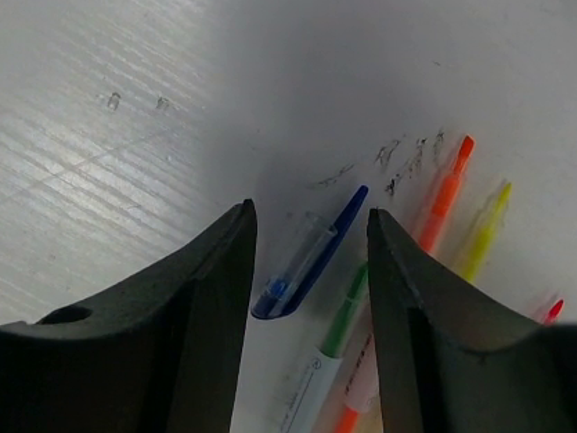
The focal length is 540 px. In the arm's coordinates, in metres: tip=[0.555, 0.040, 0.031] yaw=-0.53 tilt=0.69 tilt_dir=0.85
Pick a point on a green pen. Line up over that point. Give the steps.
Green pen: pixel (317, 378)
Going straight down, the gripper lands at: (306, 205)
Error right in the picture ≈ 0.004 m
Error up in the picture ≈ -0.058 m
Picture right, in the arm's axes = (cos(yaw), sin(yaw)) = (cos(-0.53), sin(-0.53)) = (0.863, -0.506)
Picture up, in the arm's axes = (-sin(yaw), cos(yaw)) = (0.506, 0.863)
Move = error right × picture right + error up × picture up = 0.004 × (0.863, -0.506) + (-0.058) × (0.506, 0.863) = (-0.026, -0.052) m
Goal = tip + move = (0.555, 0.040) + (-0.026, -0.052) = (0.529, -0.012) m
Distance to move = √((-0.026)² + (-0.052)²) = 0.058 m
Already lined up (within 0.02 m)? 0.058 ≥ 0.02, so no
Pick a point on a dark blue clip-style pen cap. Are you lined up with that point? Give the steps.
Dark blue clip-style pen cap: pixel (262, 310)
Going straight down, the gripper lands at: (306, 205)
Error right in the picture ≈ -0.014 m
Error up in the picture ≈ -0.034 m
Picture right, in the arm's axes = (cos(yaw), sin(yaw)) = (cos(-0.53), sin(-0.53)) = (0.863, -0.506)
Picture up, in the arm's axes = (-sin(yaw), cos(yaw)) = (0.506, 0.863)
Move = error right × picture right + error up × picture up = -0.014 × (0.863, -0.506) + (-0.034) × (0.506, 0.863) = (-0.029, -0.022) m
Goal = tip + move = (0.555, 0.040) + (-0.029, -0.022) = (0.526, 0.018) m
Distance to move = √((-0.029)² + (-0.022)²) = 0.036 m
Lined up (within 0.02 m)? 0.036 ≥ 0.02, so no
